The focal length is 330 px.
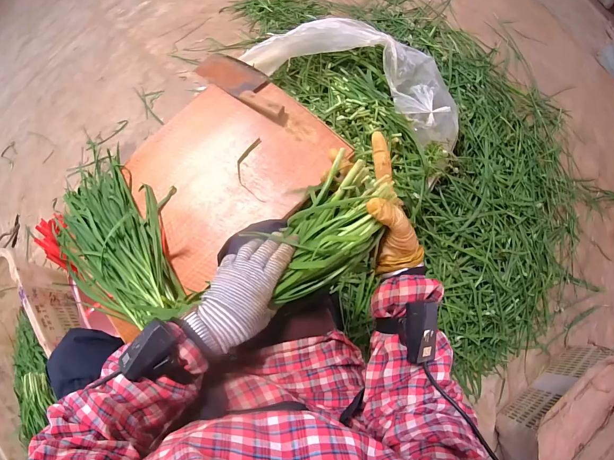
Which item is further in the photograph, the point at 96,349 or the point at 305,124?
the point at 305,124

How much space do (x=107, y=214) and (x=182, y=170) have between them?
0.181 metres

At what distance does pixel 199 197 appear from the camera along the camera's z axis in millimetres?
612

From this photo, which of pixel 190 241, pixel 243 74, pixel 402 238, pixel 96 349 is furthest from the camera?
pixel 243 74

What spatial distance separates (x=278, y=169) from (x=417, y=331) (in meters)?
0.409

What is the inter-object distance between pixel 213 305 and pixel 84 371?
11.43 inches

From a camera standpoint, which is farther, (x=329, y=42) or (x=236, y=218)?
(x=329, y=42)

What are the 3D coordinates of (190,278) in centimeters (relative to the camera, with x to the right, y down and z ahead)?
(-21.7, 9.1, 58.3)

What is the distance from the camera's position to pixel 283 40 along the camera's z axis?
27.19 inches

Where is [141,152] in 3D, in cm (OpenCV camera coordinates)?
(-35.7, -17.8, 64.3)

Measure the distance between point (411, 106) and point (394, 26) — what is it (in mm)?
595

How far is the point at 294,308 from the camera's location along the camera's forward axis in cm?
41.9

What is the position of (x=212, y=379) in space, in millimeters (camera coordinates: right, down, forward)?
(-120, 198, 386)

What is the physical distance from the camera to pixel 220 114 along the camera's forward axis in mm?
656

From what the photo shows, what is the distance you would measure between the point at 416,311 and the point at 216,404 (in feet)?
0.831

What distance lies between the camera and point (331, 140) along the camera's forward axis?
2.082 ft

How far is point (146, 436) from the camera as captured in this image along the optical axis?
0.278 metres

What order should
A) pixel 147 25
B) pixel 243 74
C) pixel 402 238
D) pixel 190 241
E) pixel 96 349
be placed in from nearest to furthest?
pixel 402 238 → pixel 96 349 → pixel 190 241 → pixel 243 74 → pixel 147 25

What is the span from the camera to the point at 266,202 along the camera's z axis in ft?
1.993

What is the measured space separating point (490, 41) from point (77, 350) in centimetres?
168.6

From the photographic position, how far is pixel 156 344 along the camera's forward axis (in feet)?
0.934

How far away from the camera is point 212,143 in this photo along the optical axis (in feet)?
2.100

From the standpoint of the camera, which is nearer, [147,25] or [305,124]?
[305,124]
